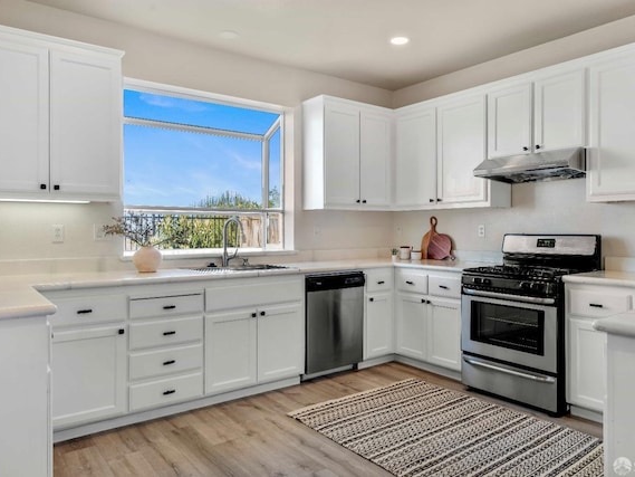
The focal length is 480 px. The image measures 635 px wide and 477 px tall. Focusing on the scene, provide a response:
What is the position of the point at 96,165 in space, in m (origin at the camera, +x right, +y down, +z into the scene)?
(-1.41, -0.46, 3.12)

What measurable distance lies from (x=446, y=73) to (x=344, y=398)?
10.2ft

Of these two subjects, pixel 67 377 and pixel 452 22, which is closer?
pixel 67 377

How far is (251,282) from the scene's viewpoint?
339 cm

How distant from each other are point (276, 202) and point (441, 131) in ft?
5.29

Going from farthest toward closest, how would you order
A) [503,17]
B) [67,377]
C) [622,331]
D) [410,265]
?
[410,265]
[503,17]
[67,377]
[622,331]

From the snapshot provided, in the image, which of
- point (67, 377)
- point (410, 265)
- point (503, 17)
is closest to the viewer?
point (67, 377)

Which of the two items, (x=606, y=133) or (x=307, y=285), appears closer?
(x=606, y=133)

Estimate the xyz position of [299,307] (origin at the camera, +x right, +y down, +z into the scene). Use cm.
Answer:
(-13, 52, 362)

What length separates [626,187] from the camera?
2.99 meters

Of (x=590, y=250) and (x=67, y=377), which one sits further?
(x=590, y=250)

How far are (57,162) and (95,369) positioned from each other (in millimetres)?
1266

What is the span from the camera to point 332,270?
3.79 meters

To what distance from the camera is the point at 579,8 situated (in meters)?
3.13

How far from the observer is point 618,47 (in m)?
3.05

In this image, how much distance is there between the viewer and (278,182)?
14.6ft

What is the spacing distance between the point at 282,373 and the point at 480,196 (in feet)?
6.91

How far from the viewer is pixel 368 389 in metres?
3.55

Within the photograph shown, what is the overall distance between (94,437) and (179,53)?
2762 mm

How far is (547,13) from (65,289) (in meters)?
3.50

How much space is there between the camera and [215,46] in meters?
3.87

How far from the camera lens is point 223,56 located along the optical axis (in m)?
4.00

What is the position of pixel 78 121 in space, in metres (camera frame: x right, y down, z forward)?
(-1.49, -0.73, 3.05)
